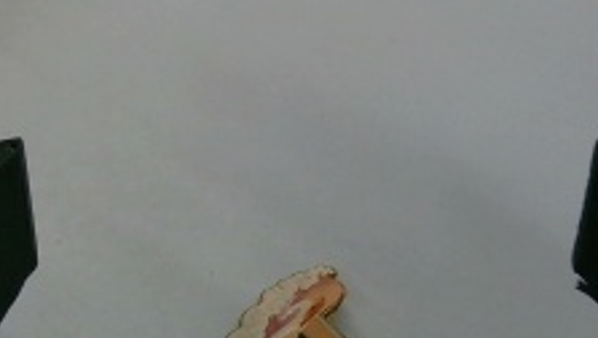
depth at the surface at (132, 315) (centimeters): 13.8
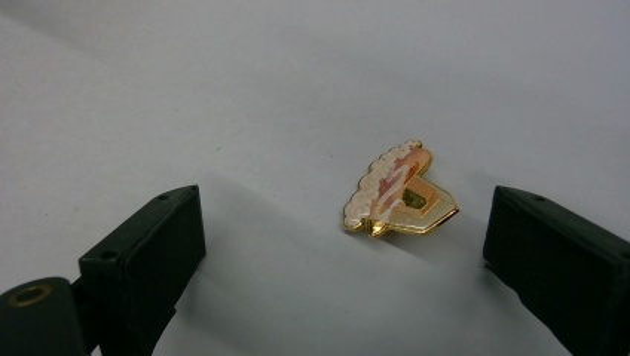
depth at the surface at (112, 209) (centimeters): 10.5
